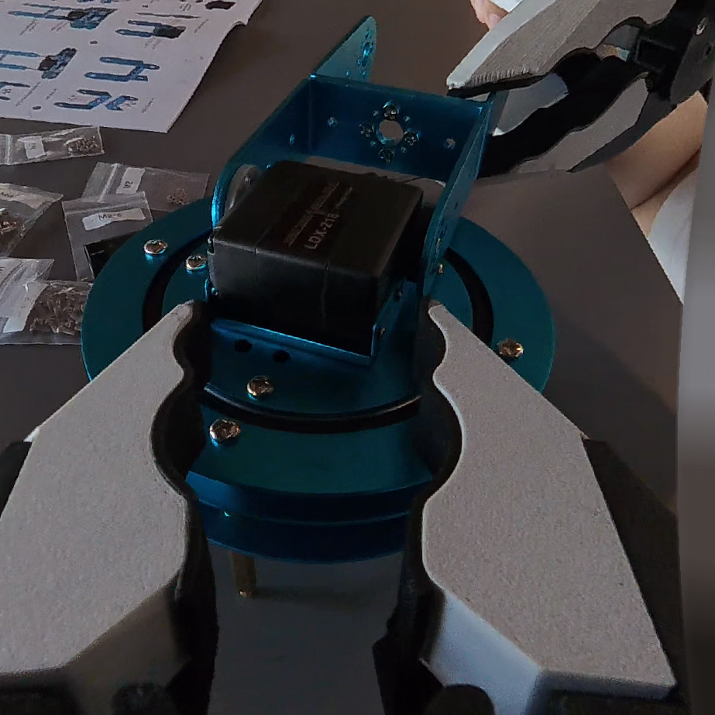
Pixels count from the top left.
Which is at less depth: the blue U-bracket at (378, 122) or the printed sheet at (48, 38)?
The blue U-bracket
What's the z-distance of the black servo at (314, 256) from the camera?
0.133 m
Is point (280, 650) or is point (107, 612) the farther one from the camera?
Point (280, 650)
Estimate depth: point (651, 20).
0.214 m
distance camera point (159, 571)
0.071 m
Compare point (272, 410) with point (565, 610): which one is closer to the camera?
Point (565, 610)
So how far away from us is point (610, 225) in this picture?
0.340 m
